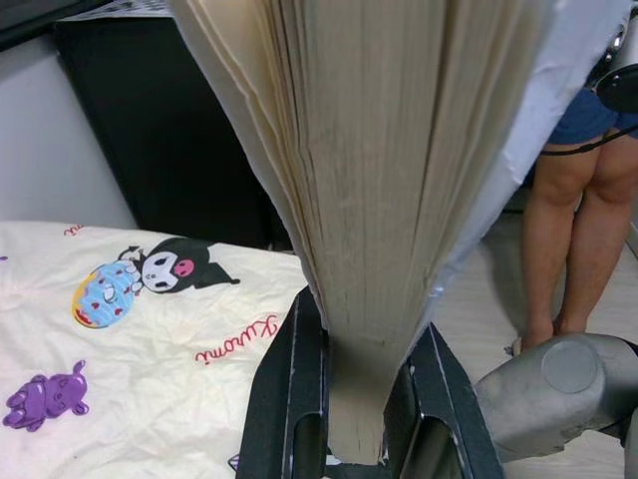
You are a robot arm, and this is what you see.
Which is nearer in depth, the spot at (526, 376) or the spot at (340, 318)? Answer: It looks like the spot at (340, 318) is nearer.
which of the spot at (597, 341) and the page block @ (399, 200) does the camera see from farther away Answer: The spot at (597, 341) is the farther one.
Estimate the camera's range to the spot at (439, 444). Answer: Somewhere near 67 mm.
Measure how far the spot at (290, 365) and the page block @ (399, 200) are from each other. Answer: It's about 36 mm.
